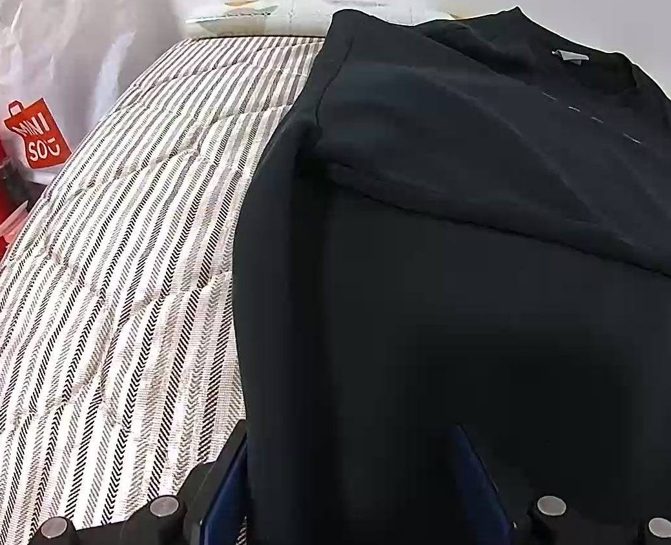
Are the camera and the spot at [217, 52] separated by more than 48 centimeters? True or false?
false
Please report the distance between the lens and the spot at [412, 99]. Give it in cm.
The depth is 21.2 centimeters.
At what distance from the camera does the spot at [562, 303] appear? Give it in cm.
I'd estimate 15.4 centimeters.
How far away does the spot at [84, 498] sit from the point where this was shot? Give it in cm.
About 10.0 centimeters from the camera.
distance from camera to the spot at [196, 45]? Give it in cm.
I'd say 36.2 centimeters.
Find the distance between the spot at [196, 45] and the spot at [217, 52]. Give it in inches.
approx 1.8 inches
